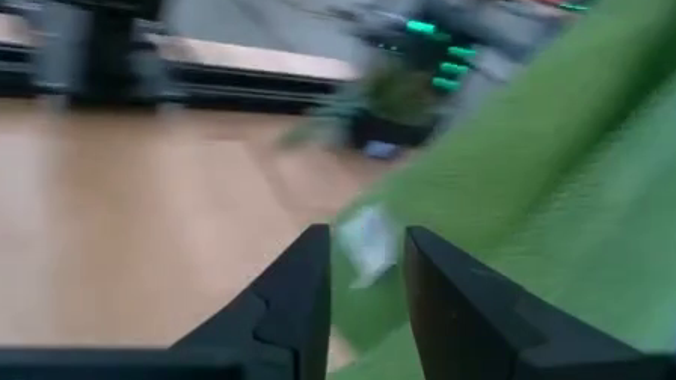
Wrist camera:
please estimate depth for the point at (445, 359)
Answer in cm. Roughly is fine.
I'd say 8cm.
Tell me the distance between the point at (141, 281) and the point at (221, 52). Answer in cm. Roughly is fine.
roughly 42cm
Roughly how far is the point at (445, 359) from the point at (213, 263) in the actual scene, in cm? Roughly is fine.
Approximately 30cm.
